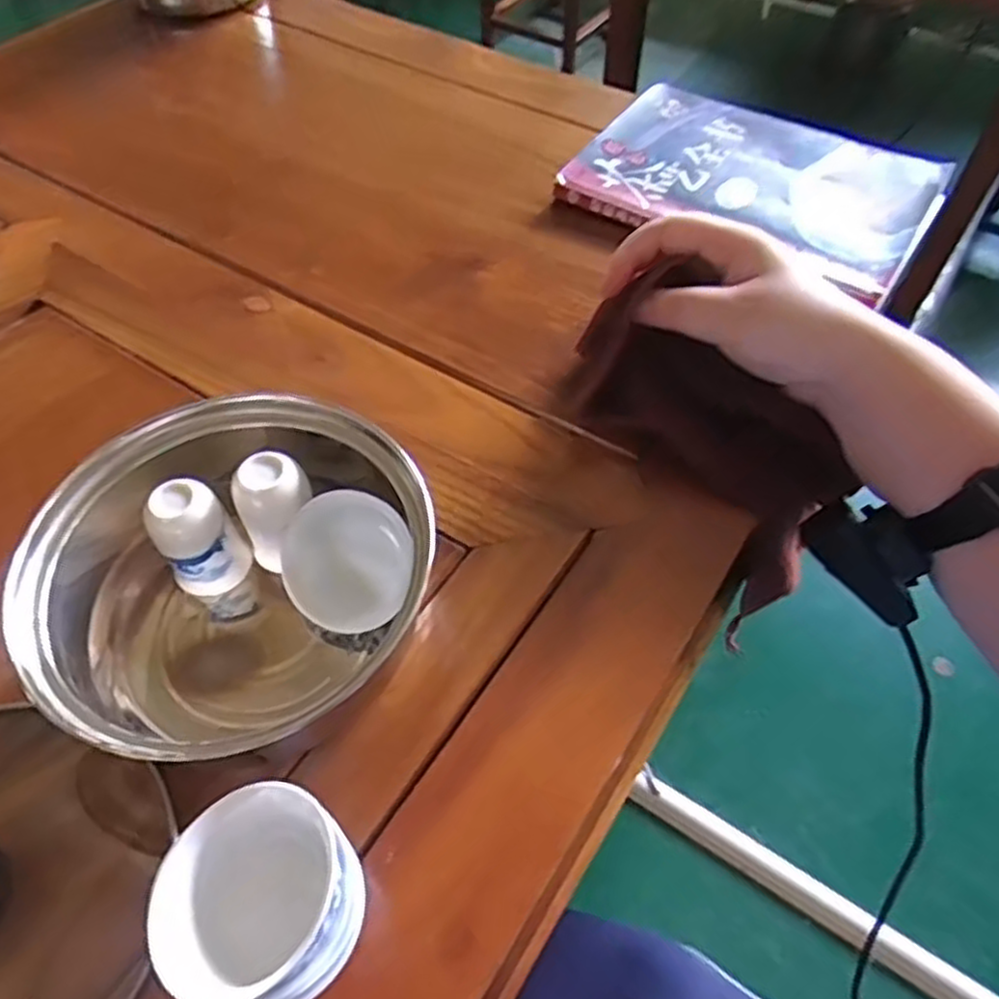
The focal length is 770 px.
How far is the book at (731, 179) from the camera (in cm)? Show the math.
Opposite edges: (599, 133), (920, 240)
Real size ≈ 24.4 cm
Apparent size = √((920 − 599)² + (240 − 133)²) = 338 px
Distance = focal length × real size / apparent size = 770 × 24.4 / 338 = 55.6 cm
